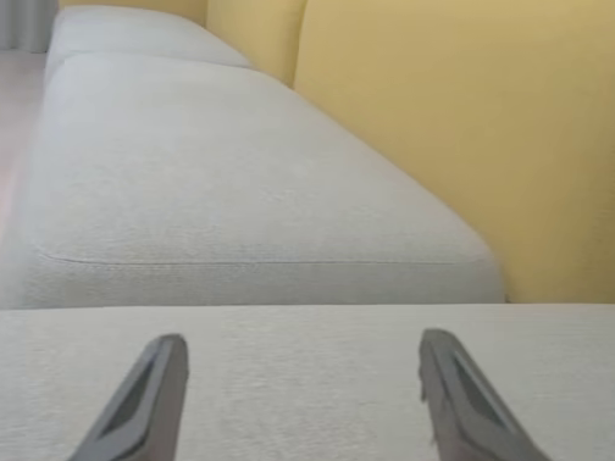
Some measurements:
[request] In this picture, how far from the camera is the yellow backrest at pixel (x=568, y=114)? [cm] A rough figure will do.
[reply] Around 70 cm.
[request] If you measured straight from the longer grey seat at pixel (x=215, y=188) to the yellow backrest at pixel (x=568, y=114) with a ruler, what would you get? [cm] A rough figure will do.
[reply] Looks like 41 cm.
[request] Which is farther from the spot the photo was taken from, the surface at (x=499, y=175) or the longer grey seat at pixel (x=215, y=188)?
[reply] My answer is the surface at (x=499, y=175).
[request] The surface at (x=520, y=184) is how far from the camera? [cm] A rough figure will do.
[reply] It's about 76 cm away.
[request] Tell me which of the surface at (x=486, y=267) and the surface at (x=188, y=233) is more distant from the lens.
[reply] The surface at (x=486, y=267), I'd say.
